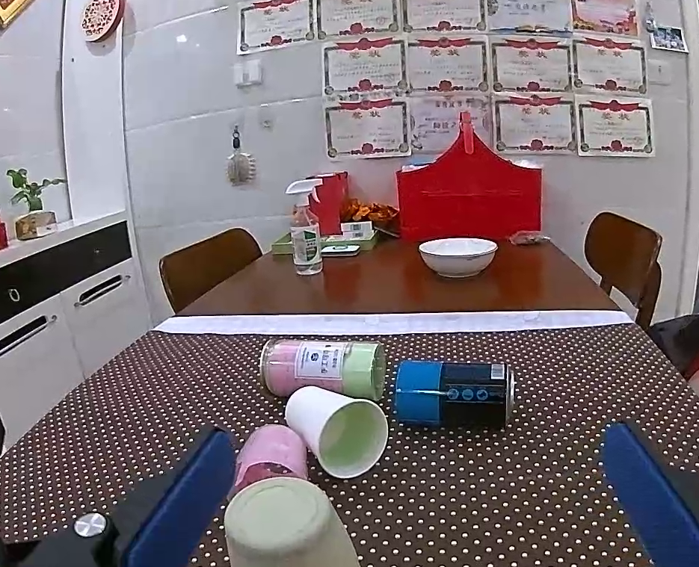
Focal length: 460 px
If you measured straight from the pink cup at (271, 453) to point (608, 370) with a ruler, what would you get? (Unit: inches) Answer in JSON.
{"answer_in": 16.4}
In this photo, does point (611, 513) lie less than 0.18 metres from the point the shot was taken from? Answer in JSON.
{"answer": false}
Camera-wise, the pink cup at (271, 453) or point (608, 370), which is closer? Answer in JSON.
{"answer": "pink cup at (271, 453)"}
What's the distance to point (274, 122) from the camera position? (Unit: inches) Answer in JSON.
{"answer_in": 59.1}
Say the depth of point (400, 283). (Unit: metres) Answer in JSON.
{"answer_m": 0.939}
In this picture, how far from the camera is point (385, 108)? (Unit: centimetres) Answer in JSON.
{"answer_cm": 142.0}
